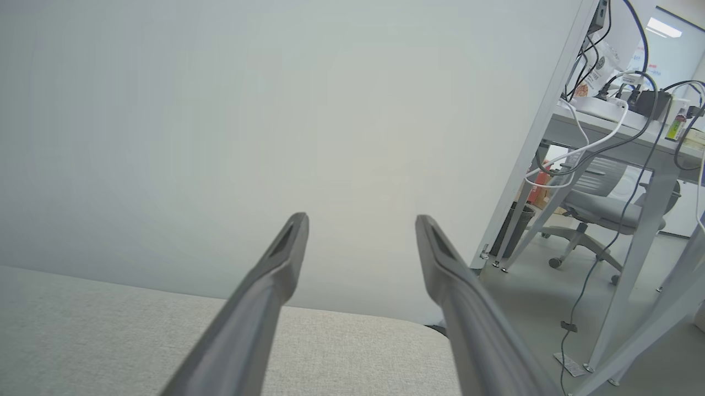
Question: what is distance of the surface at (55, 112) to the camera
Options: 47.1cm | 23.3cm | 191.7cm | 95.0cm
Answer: 47.1cm

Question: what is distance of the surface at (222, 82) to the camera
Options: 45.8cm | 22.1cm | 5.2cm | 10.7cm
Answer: 45.8cm

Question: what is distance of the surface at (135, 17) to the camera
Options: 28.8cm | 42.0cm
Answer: 42.0cm

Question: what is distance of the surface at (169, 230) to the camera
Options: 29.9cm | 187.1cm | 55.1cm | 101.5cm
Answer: 55.1cm

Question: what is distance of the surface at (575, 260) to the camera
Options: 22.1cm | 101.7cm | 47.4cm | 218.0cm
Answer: 218.0cm

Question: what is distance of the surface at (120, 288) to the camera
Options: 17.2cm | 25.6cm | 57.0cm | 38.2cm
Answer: 38.2cm

